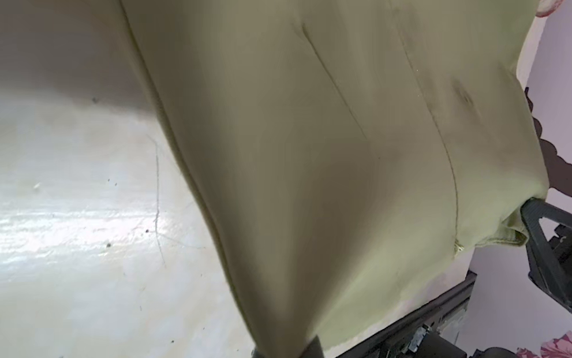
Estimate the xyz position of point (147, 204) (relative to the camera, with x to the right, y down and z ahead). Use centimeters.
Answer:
(-6.4, 1.0, 17.8)

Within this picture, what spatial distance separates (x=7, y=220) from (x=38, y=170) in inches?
0.75

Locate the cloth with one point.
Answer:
[320,62]

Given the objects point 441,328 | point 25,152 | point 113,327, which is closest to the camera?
point 25,152

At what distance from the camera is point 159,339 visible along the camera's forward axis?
210mm

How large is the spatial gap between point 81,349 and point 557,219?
34.2cm

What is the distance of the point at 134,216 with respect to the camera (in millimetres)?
175

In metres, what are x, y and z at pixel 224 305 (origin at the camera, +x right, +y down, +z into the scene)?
(-0.038, 0.071, 0.242)

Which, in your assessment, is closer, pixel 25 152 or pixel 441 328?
pixel 25 152

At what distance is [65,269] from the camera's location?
159 millimetres

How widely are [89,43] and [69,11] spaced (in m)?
0.012

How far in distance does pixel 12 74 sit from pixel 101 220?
0.064 m

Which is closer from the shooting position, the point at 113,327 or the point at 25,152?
the point at 25,152

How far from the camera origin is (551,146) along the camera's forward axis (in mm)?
720

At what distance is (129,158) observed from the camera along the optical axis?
0.164 metres

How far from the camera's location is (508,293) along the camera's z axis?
2.510ft

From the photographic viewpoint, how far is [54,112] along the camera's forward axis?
136 millimetres

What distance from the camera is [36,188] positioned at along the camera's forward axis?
0.140 m
